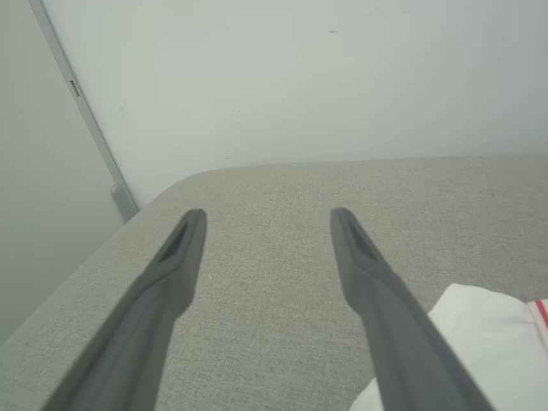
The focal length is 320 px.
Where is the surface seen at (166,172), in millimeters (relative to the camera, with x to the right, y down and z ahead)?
(-289, -88, 837)

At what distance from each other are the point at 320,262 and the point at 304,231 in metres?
0.049

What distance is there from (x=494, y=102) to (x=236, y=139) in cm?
50.8

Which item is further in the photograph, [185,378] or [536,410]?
[185,378]

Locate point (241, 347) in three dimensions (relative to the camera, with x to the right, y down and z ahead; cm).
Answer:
(-2.3, 10.2, 22.8)

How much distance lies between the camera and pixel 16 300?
2.100 feet

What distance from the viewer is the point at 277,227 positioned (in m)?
0.337

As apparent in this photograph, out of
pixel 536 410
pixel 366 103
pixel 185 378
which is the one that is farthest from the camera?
pixel 366 103

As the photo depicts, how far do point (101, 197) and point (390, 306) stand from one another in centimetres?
90.4

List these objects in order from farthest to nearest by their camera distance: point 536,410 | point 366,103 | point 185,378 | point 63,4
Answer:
point 63,4 → point 366,103 → point 185,378 → point 536,410

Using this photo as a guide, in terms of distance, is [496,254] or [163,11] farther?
[163,11]

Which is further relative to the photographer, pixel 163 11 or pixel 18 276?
pixel 18 276

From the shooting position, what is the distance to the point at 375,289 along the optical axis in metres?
0.072

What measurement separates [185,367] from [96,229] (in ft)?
2.373

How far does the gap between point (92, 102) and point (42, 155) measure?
0.182 m

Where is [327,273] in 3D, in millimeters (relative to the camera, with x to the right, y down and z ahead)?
(45, 58, 265)

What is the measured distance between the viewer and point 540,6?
43.1cm

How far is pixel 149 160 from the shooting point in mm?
827

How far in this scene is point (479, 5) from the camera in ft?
1.489

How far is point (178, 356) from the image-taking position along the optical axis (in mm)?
233

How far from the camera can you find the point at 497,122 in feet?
1.765

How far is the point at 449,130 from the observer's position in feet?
1.869

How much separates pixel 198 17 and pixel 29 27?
0.363 meters
